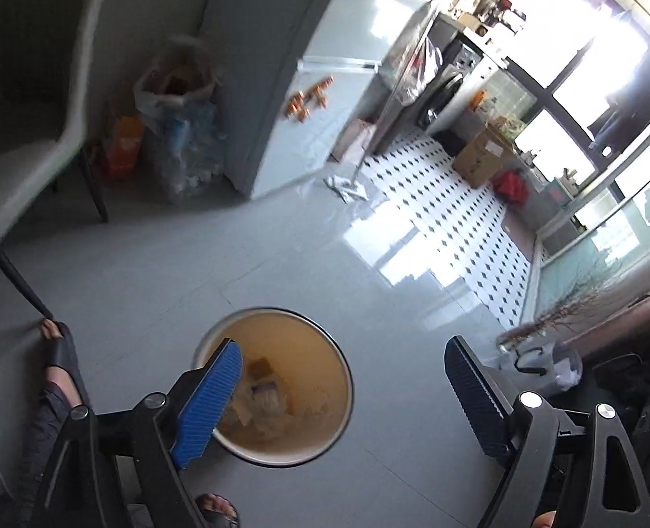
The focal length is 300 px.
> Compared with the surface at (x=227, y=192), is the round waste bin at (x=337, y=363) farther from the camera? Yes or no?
No
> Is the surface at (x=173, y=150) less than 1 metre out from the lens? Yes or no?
Yes
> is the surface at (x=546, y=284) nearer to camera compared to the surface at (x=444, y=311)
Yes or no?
No
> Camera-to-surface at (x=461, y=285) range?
1.36 metres
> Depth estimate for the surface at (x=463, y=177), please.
2.09 metres
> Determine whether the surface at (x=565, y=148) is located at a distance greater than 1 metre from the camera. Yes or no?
Yes
